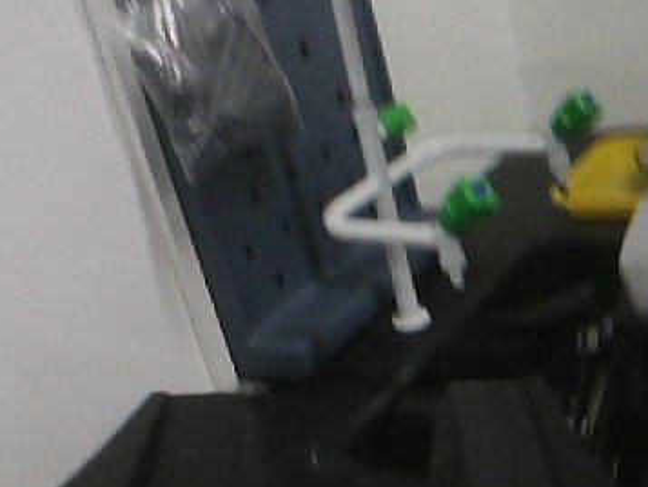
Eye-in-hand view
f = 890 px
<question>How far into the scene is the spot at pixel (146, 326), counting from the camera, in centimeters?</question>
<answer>95.1 cm or so.</answer>
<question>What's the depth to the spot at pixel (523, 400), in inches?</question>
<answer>It's about 4.4 in away.</answer>
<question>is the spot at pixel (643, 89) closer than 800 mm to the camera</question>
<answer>Nope.</answer>
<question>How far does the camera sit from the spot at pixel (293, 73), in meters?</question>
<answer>1.071 m from the camera.</answer>
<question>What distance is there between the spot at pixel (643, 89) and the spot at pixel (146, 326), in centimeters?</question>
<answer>About 93.3 cm, straight-line.</answer>
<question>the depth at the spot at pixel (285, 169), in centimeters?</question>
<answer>About 107.0 cm.</answer>
